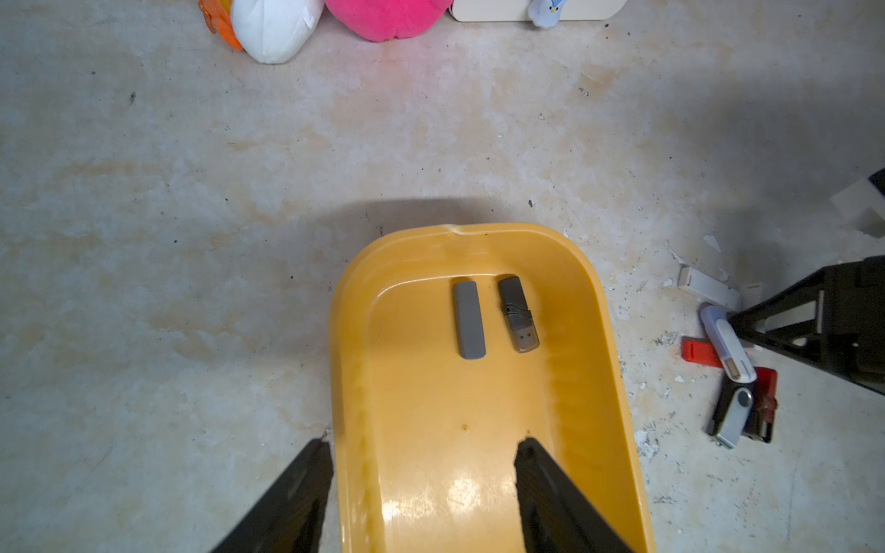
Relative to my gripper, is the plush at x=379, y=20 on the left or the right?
The answer is left.
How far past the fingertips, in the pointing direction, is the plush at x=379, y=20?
About 23.8 centimeters along the axis.
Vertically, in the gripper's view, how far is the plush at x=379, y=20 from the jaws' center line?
Go 14.7 centimeters up.
